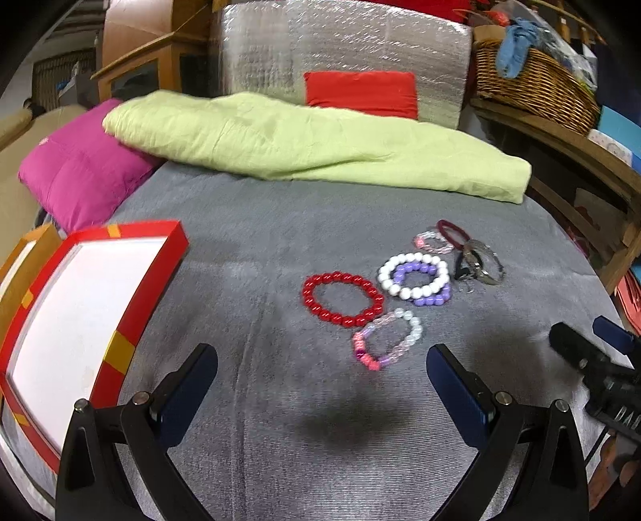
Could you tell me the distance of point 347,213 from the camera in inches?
12.02

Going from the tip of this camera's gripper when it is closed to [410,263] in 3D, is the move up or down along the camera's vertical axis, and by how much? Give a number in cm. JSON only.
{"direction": "up", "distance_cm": 4.6}

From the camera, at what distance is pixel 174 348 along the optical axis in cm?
16.3

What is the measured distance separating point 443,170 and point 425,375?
362 mm

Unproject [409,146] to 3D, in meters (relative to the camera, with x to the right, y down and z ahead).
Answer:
(0.167, -0.242, 0.395)

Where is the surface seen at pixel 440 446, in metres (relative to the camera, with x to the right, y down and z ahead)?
(0.076, 0.109, 0.115)

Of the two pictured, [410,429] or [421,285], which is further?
[421,285]

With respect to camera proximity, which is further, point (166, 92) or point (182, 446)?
point (166, 92)

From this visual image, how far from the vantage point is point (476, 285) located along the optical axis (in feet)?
0.715

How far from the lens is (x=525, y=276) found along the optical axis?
0.771ft

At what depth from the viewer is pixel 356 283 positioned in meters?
0.215

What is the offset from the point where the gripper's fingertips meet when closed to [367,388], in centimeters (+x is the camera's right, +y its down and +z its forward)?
(3.1, 3.9, 1.7)

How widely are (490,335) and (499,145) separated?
1069 mm

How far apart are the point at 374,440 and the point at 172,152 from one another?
480 millimetres

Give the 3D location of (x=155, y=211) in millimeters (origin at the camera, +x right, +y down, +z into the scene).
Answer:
(-255, -100, 311)

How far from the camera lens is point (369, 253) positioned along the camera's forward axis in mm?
249

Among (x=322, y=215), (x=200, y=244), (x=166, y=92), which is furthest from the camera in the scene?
(x=166, y=92)

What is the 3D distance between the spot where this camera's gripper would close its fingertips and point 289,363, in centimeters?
4.6

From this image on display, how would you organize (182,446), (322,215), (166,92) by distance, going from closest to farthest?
(182,446) < (322,215) < (166,92)

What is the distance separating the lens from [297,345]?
6.80 inches

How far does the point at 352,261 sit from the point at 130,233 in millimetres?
263

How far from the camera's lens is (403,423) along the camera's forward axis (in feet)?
0.422

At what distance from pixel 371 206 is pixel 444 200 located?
141 mm

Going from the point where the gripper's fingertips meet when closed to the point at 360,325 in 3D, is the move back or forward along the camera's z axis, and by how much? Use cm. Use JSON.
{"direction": "forward", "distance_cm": 5.5}

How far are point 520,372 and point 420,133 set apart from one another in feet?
1.505

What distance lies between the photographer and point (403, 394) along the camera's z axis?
0.468ft

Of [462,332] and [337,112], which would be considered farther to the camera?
[337,112]
